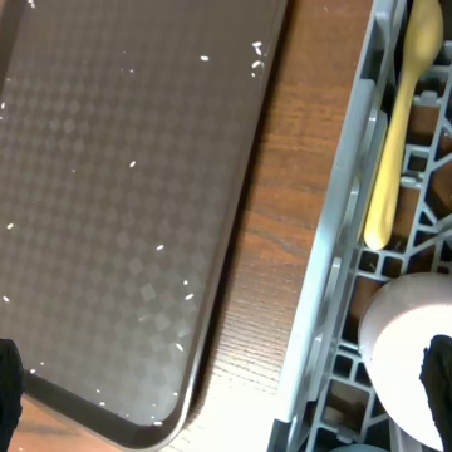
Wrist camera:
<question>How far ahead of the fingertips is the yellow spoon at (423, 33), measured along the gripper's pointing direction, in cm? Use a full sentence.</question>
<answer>The gripper's remaining advance to be level with the yellow spoon at (423, 33) is 18.3 cm.</answer>
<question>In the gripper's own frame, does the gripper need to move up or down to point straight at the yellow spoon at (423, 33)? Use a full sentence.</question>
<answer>For pointing at the yellow spoon at (423, 33), the required vertical shift in the gripper's frame is up.</answer>
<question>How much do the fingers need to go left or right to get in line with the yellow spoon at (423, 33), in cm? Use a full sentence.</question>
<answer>To be in line with the yellow spoon at (423, 33), the fingertips should slide 11.7 cm right.</answer>
